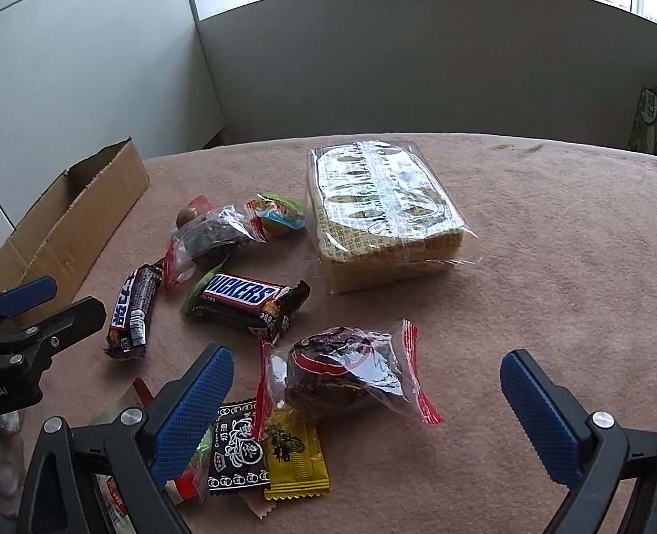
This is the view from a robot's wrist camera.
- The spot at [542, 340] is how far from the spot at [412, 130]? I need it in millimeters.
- 688 mm.
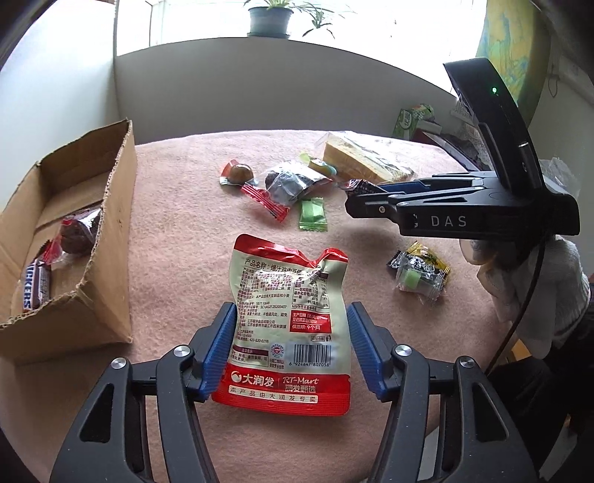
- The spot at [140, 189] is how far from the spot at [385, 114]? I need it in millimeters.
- 972 mm.
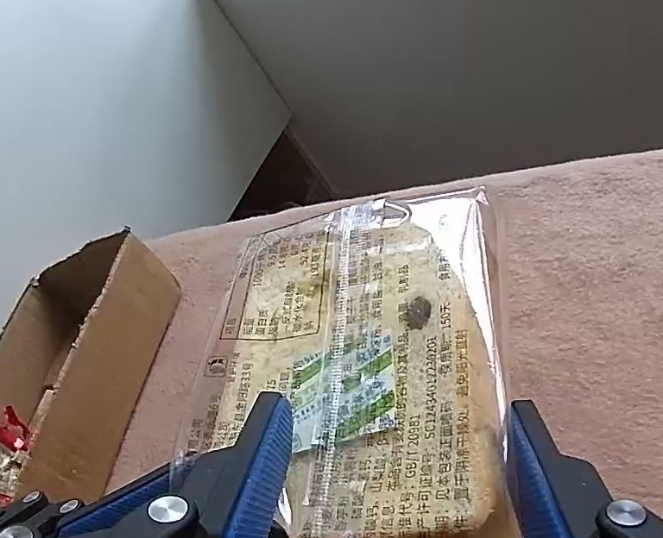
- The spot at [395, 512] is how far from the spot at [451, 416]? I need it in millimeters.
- 24 mm.
